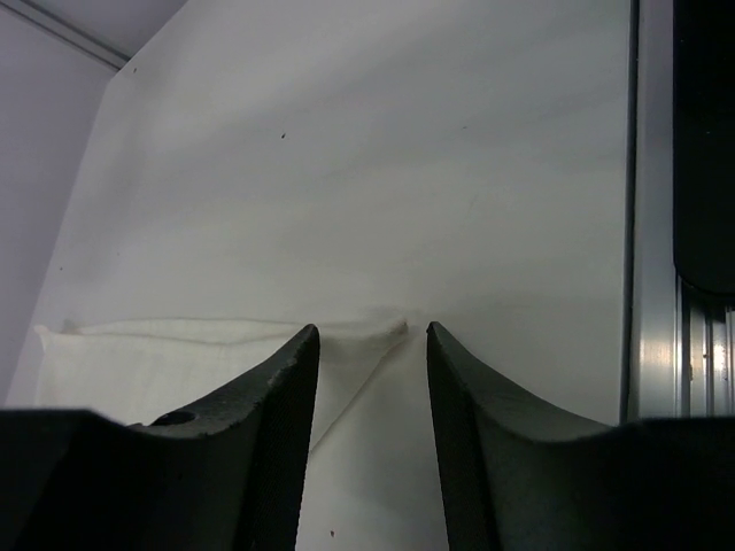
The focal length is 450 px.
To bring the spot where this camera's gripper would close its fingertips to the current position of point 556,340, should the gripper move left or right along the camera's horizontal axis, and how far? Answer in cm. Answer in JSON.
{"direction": "right", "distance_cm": 5.4}

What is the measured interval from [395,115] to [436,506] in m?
0.16

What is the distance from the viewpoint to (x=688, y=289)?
10.9cm

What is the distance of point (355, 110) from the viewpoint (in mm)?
224

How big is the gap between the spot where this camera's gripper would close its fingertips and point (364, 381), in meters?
0.03

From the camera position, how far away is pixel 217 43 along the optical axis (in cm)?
38.9

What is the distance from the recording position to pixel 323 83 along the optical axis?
25.1cm

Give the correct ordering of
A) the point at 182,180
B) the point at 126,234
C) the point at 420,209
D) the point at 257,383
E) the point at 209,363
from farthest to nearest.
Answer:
the point at 126,234
the point at 182,180
the point at 209,363
the point at 420,209
the point at 257,383

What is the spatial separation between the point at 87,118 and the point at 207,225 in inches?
21.03

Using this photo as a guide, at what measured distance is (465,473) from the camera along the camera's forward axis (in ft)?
0.26

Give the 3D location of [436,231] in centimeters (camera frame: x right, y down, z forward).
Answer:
(2.3, -1.7, 16.8)

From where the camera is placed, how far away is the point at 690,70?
11.6 cm

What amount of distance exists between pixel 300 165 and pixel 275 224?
0.04 m

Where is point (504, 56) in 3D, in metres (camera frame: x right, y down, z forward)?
(0.049, -0.084, 0.169)

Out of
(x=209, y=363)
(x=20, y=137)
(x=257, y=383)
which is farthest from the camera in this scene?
(x=20, y=137)

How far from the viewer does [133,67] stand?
592 mm

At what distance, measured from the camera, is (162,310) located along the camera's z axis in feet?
1.02

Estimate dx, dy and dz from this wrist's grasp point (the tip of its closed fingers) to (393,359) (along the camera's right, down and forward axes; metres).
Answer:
(0.009, 0.012, 0.016)

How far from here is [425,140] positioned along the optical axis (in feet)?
0.61

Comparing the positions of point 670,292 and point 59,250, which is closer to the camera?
point 670,292

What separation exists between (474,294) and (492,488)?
9.3cm

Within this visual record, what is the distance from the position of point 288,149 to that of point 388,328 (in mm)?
139

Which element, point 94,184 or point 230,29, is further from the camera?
point 94,184

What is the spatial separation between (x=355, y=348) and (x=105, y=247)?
38.0cm

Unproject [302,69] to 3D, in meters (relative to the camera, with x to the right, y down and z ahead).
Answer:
(-0.043, -0.127, 0.273)

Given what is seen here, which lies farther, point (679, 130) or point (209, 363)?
point (209, 363)

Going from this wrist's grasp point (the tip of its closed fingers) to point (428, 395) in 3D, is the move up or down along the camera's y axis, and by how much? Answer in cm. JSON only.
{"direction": "down", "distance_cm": 2.1}
